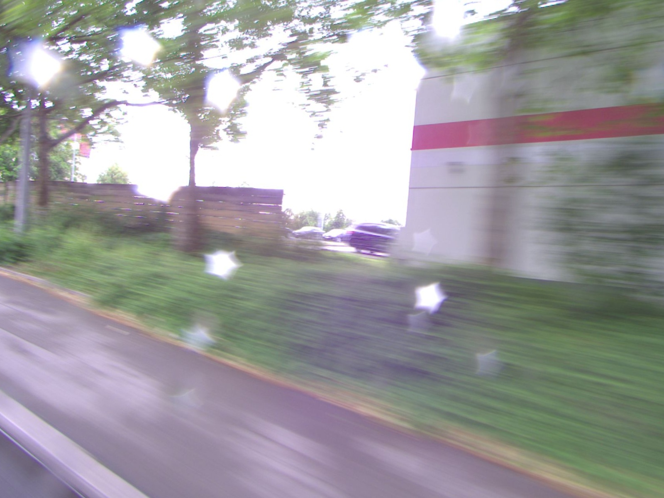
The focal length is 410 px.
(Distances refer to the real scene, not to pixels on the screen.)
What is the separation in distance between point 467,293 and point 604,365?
1565mm

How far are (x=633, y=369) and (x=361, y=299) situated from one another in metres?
2.53

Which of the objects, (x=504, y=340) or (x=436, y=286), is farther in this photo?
(x=436, y=286)

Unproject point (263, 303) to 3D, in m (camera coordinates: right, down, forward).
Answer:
(-0.84, 0.65, 5.09)

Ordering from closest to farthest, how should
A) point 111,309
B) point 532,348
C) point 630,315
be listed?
1. point 532,348
2. point 630,315
3. point 111,309

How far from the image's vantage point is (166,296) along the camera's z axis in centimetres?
595

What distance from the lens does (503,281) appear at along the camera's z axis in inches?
227

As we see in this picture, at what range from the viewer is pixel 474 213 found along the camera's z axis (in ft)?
40.8

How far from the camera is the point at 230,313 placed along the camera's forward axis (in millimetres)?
5426

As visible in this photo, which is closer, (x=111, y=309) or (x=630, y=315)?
(x=630, y=315)

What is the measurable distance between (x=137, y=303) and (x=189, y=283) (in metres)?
0.77

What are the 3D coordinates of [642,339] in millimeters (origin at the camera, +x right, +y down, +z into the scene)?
(2964, 835, 3775)

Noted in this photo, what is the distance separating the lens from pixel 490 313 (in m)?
4.64

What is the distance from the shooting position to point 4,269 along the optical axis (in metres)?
9.26

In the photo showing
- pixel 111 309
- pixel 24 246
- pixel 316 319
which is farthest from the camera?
pixel 24 246

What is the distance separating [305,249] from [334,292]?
3109 millimetres

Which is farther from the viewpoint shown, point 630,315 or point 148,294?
point 148,294

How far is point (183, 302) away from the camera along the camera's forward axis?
19.1 ft

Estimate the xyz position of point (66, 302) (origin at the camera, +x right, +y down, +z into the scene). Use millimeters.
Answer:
(-4397, 868, 6965)

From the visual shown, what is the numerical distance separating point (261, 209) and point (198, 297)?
6959 mm

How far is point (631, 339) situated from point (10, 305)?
8398 mm

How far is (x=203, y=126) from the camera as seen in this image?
409cm

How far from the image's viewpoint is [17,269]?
909 centimetres
